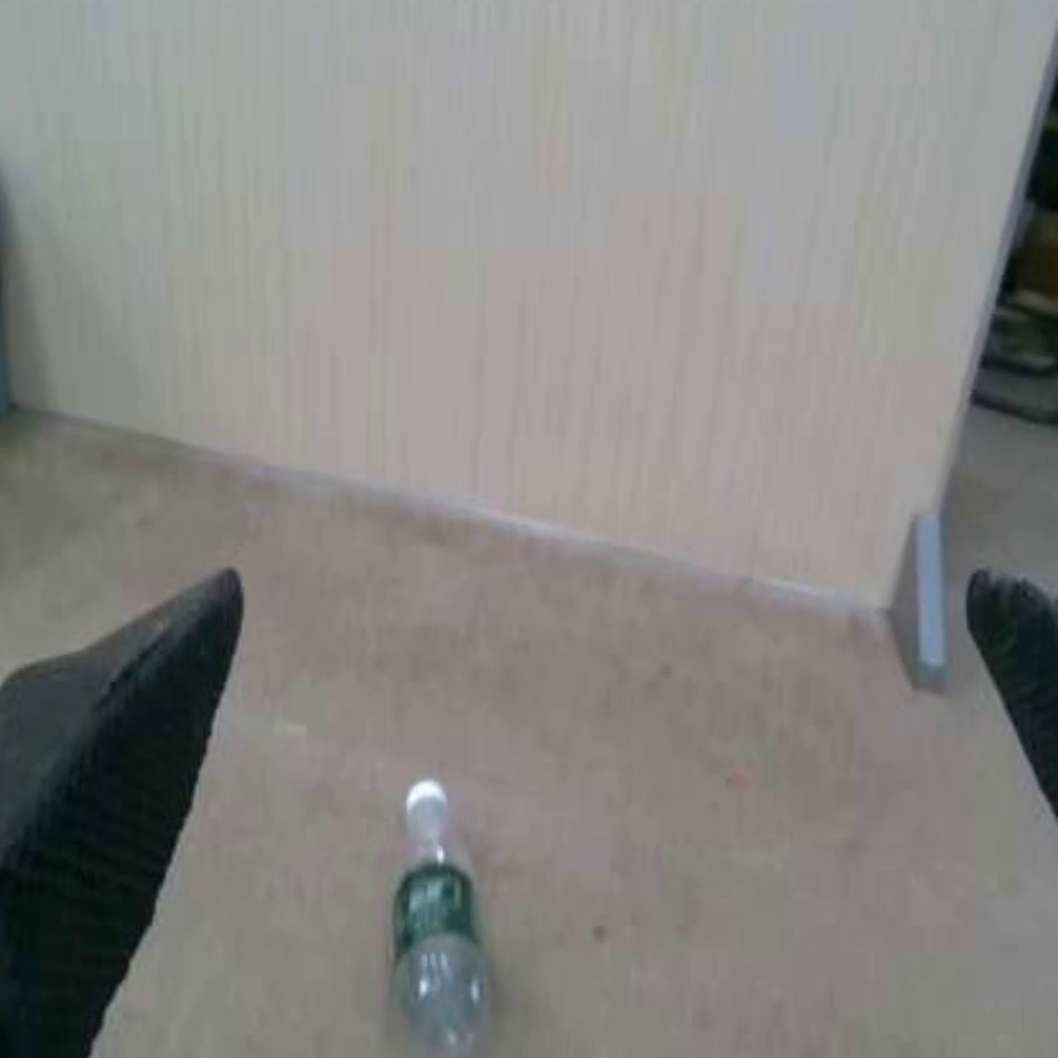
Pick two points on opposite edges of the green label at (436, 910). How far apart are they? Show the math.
True size ≈ 5.1 cm
Endpoints: (394, 914), (473, 908)
Size in pixels = √((473 − 394)² + (914 − 908)²) = 79 px
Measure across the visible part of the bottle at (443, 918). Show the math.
True size ≈ 5.1 cm
Endpoints: (394, 927), (474, 914)
Size in pixels = √((474 − 394)² + (927 − 914)²) = 81 px
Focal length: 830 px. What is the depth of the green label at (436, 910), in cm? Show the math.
Depth = focal length × true size / size in pixels = 830 × 5.1 / 79 = 53.6 cm
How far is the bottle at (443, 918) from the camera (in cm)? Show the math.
Depth = focal length × true size / size in pixels = 830 × 5.1 / 81 = 52.3 cm
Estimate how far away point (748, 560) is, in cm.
109.9
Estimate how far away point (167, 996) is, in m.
0.532
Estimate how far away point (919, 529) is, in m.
1.014
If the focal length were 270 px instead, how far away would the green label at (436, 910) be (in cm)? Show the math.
Depth = focal length × true size / size in pixels = 270 × 5.1 / 79 = 17.4 cm
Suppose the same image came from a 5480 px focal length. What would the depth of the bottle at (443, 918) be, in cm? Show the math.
Depth = focal length × true size / size in pixels = 5480 × 5.1 / 81 = 345.0 cm
